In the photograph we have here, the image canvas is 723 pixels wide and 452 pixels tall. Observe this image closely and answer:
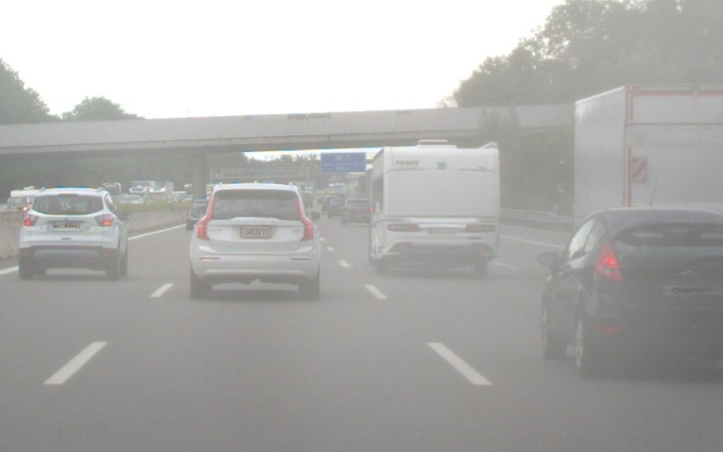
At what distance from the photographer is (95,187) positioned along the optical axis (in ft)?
144

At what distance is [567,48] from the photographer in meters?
42.7

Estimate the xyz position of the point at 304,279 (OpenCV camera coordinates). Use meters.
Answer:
(-0.81, 0.76, 35.30)

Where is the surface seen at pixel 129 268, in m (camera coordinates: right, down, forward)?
(-4.07, 0.74, 43.59)

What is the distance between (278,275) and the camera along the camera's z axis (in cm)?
3507

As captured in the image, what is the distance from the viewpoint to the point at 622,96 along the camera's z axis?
42.8 metres

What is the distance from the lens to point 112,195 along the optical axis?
1718 inches

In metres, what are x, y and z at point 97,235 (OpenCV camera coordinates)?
(-4.60, 0.17, 43.22)

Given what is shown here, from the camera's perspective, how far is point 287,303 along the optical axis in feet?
116

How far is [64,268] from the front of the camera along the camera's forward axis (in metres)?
43.4

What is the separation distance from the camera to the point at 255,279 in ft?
115

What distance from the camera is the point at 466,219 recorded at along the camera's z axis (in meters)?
47.0
